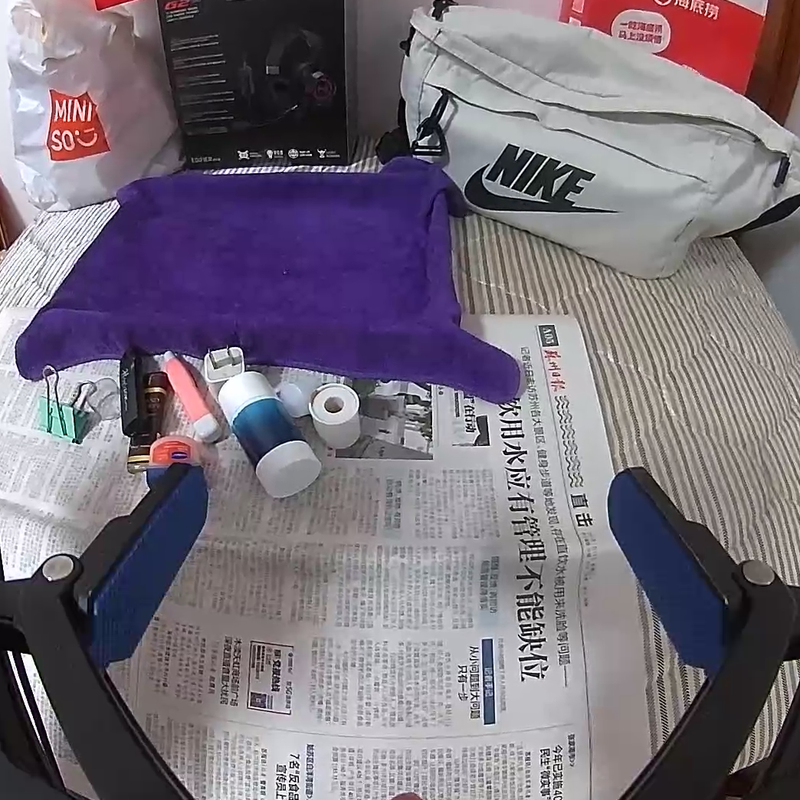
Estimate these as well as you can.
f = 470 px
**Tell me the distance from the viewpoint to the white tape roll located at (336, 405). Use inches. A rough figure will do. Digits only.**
11

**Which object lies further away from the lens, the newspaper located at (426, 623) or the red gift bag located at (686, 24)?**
red gift bag

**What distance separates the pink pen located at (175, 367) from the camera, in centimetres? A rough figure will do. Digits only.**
31

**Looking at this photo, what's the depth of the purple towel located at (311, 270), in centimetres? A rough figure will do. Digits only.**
39

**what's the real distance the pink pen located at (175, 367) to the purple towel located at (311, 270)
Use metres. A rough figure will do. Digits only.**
0.14

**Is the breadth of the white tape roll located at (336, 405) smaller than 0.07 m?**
Yes.

